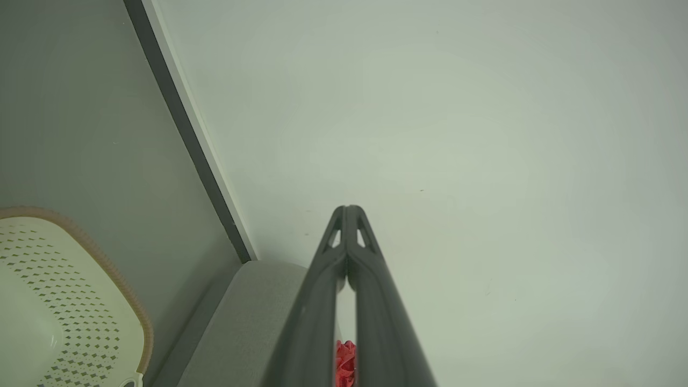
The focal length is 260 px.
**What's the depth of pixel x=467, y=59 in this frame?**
About 19.8 in.

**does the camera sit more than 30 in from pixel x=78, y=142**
No.

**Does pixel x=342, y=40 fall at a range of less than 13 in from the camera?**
No.

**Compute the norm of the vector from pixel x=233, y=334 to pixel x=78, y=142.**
About 18.3 in.

